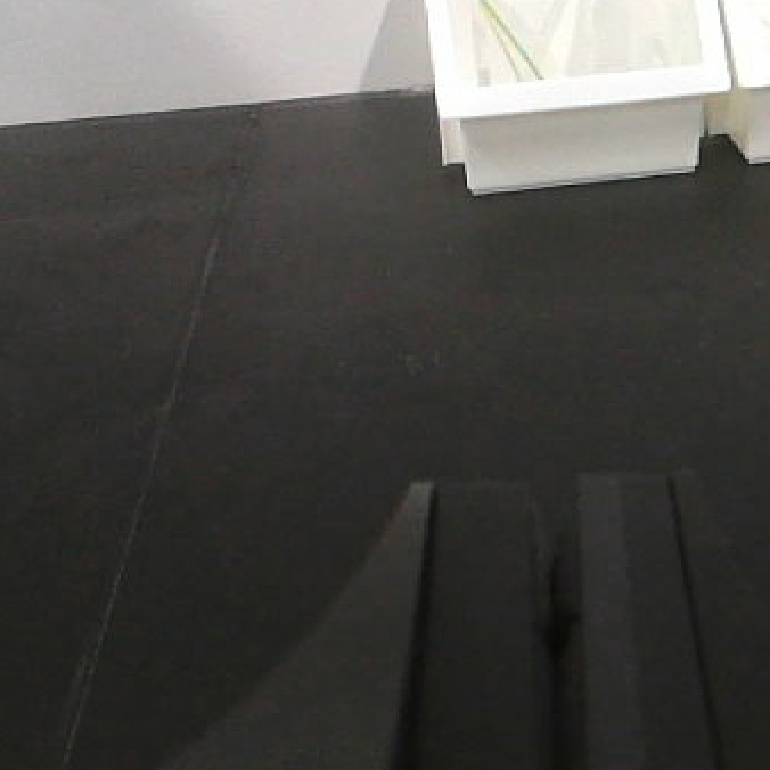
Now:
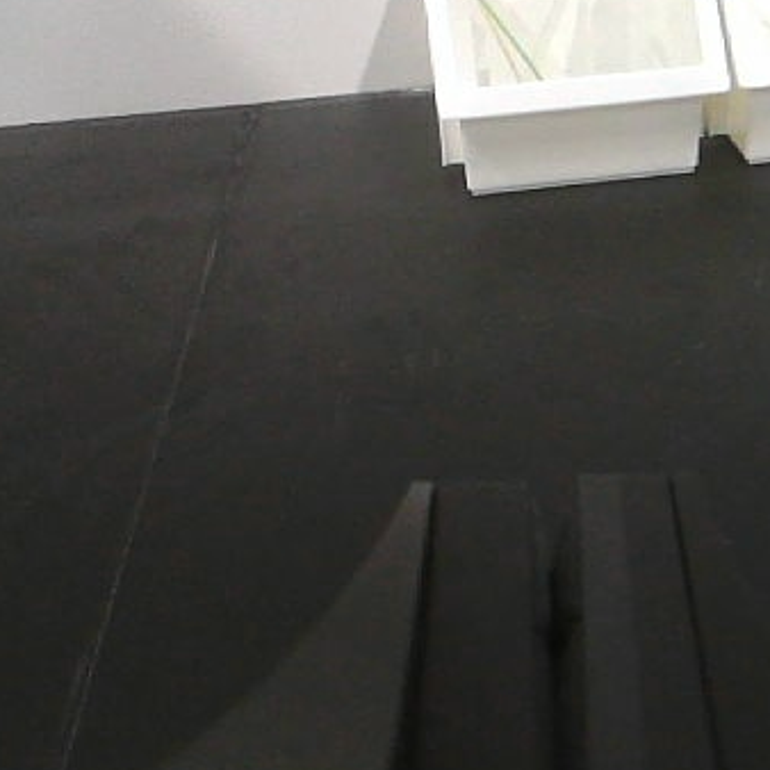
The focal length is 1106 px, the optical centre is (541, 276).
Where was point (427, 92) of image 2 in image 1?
[427, 91]
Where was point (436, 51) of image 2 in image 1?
[436, 50]
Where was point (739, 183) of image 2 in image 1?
[739, 183]
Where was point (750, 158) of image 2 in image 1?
[750, 158]
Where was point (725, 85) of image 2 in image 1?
[726, 84]
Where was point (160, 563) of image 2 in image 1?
[161, 564]
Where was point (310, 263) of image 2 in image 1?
[311, 262]
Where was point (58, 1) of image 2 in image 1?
[57, 0]
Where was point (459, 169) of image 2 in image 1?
[458, 169]
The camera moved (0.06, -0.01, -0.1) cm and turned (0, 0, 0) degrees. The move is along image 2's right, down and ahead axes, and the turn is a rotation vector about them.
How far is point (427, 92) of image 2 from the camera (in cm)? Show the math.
Same point in image 1: (427, 91)
Lens distortion: small
Corrected for the turn = (427, 91) rotated by (0, 0, 0) degrees = (427, 91)
Parallax in y = 91 − 92 = -1 px, too small to triangulate
Estimated depth ≈ 78.4 cm
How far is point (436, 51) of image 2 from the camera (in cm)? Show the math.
Same point in image 1: (436, 50)
Lens distortion: small
Corrected for the turn = (436, 50) rotated by (0, 0, 0) degrees = (436, 50)
Parallax in y = 50 − 51 = -1 px, too small to triangulate
Estimated depth ≈ 59.0 cm
